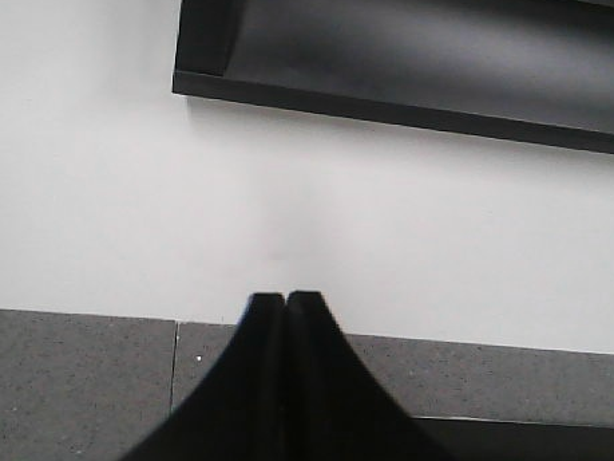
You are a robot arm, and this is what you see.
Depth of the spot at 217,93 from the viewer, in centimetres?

The depth is 47.3 centimetres.

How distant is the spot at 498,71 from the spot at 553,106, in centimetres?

Estimated: 5.8 centimetres.

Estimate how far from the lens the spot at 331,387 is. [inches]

That's 3.4 inches.

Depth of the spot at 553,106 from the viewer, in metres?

Maybe 0.535 metres.

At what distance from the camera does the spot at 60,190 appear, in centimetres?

59.3 centimetres.

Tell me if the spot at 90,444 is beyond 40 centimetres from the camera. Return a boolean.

true

